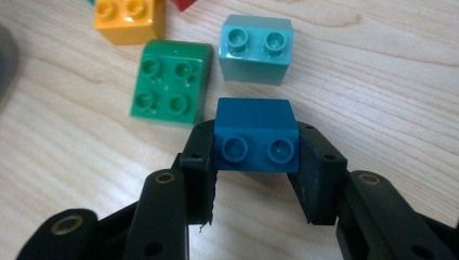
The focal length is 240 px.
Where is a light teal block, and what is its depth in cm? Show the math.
Location: (256, 50)
Endpoints: (219, 46), (291, 53)
Apparent size = √((291 − 219)² + (53 − 46)²) = 72 px
True size ≈ 3.1 cm
Depth = focal length × true size / apparent size = 240 × 3.1 / 72 = 10.3 cm
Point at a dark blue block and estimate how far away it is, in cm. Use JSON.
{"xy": [256, 139], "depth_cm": 8.3}
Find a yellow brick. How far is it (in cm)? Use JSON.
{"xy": [129, 18], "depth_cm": 12.0}
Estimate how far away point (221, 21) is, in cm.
13.6
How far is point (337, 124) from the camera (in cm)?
12.3
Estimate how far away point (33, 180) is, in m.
0.131
